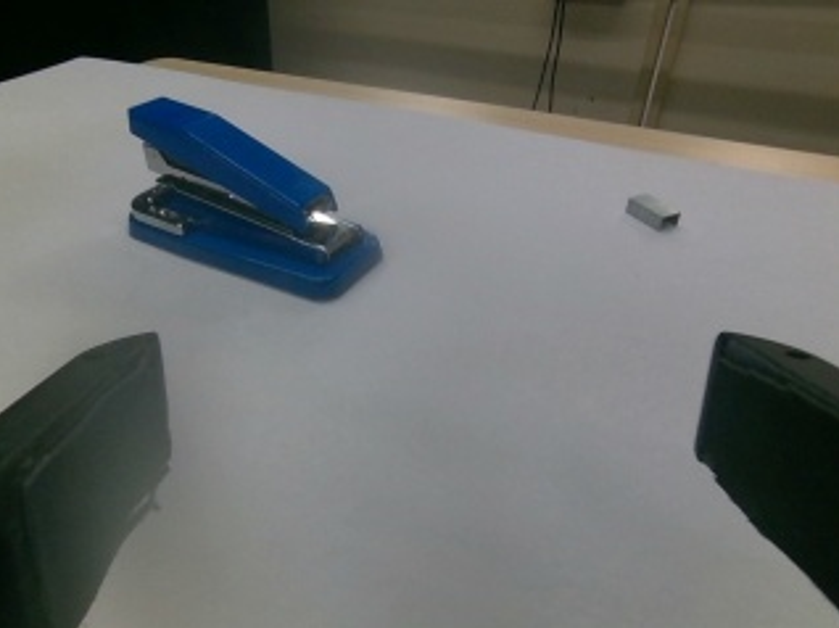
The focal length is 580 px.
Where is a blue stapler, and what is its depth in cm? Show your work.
Location: (233, 209)
Opposite edges: (223, 268), (268, 149)
Apparent span = sqrt((268 - 223)**2 + (268 - 149)**2) = 127 px
Real span ~ 5.8 cm
Distance from the camera = focal length * real span / apparent span = 580 * 5.8 / 127 = 26.5 cm
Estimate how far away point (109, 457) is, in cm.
7.4
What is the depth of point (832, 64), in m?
1.157
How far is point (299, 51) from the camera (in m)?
1.594
